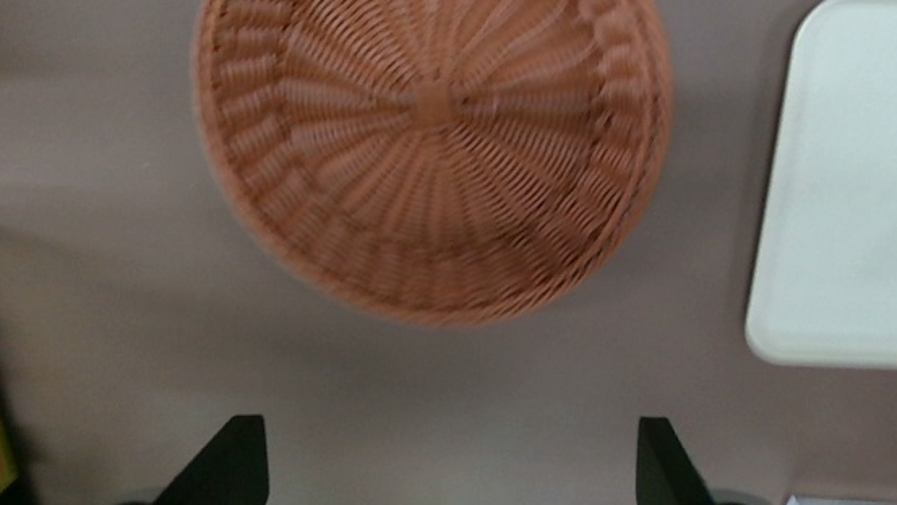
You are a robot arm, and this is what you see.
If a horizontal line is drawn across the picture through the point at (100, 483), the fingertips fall above it.
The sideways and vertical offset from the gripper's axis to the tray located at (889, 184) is 28 cm right and 3 cm up.
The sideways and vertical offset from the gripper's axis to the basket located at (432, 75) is 3 cm left and 11 cm up.
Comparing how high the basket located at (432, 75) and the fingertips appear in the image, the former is higher.
